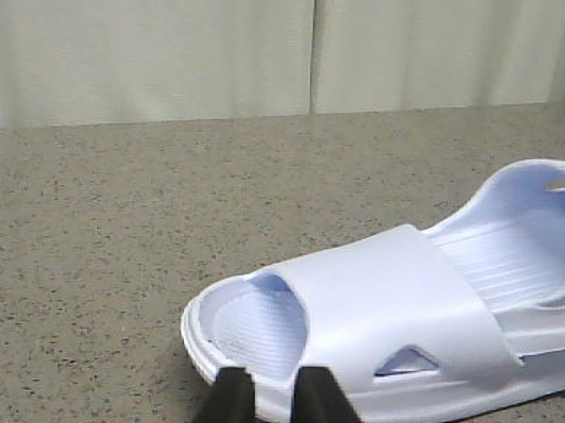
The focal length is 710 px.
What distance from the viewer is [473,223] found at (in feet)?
1.224

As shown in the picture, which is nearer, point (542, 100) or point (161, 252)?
point (161, 252)

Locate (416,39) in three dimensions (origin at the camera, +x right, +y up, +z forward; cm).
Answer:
(12.0, 15.4, 64.5)

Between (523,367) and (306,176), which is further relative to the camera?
(306,176)

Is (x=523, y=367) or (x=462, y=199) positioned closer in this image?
(x=523, y=367)

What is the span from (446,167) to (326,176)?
101 mm

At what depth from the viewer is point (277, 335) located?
0.958 feet

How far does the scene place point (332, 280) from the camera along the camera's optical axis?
315 millimetres

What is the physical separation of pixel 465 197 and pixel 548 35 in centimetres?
26.2

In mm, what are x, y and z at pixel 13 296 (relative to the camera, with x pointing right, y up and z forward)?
(-140, -44, 372)

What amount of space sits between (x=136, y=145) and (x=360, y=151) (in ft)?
0.580

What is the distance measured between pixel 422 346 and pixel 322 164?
272mm

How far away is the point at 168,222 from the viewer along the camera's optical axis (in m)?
0.452

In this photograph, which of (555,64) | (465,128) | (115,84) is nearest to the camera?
(115,84)

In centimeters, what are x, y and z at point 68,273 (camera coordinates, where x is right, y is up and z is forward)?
(-11.8, -3.4, 39.4)

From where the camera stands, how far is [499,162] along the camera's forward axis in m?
0.578

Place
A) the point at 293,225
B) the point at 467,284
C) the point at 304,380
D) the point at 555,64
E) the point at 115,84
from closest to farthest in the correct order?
the point at 304,380 < the point at 467,284 < the point at 293,225 < the point at 115,84 < the point at 555,64

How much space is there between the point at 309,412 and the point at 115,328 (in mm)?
275

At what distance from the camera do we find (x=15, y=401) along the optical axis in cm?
30.7

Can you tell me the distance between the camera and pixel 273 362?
0.276m

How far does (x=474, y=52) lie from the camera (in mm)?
673

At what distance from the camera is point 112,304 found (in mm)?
373

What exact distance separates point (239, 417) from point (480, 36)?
0.631m
